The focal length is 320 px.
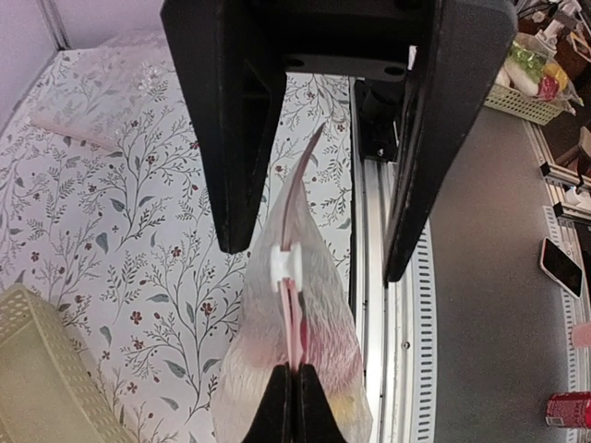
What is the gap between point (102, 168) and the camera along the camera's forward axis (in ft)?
1.45

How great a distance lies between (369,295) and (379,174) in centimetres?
20.3

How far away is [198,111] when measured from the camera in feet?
0.25

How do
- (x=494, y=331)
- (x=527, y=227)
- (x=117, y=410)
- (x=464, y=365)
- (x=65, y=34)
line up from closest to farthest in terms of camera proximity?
1. (x=117, y=410)
2. (x=464, y=365)
3. (x=494, y=331)
4. (x=527, y=227)
5. (x=65, y=34)

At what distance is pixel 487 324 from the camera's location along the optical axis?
41.8 cm

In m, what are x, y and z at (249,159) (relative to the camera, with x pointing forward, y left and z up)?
(0.106, 0.015, 0.020)

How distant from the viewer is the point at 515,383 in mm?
378

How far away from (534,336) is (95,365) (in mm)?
691

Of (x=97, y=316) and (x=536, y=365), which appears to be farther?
(x=536, y=365)

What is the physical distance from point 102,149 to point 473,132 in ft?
2.40

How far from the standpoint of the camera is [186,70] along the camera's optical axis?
0.07 meters

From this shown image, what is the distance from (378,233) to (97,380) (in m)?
0.45

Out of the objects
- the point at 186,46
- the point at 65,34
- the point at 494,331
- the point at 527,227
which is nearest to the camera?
the point at 186,46

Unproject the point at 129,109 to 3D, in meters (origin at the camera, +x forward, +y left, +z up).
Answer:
(0.499, 0.297, 0.197)

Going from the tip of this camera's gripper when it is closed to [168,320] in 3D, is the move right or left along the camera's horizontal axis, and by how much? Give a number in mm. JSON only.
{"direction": "left", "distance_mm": 159}

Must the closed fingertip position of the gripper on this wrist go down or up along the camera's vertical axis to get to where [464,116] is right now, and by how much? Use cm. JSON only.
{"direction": "up", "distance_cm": 7.5}

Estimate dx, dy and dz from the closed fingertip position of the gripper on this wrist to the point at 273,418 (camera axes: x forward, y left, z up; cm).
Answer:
(-3.0, 0.5, 0.5)

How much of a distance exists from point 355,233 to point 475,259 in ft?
0.71

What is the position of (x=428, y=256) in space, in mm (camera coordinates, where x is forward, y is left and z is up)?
(454, -211, -60)

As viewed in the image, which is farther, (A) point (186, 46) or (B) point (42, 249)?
(B) point (42, 249)

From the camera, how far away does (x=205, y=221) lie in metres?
0.43

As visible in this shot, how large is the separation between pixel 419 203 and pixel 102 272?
0.43 meters

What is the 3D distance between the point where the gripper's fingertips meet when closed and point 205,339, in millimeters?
309

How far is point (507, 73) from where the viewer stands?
0.59m

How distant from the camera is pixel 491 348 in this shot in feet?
1.32

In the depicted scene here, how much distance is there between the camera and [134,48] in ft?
1.86

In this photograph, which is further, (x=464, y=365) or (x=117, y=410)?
(x=464, y=365)
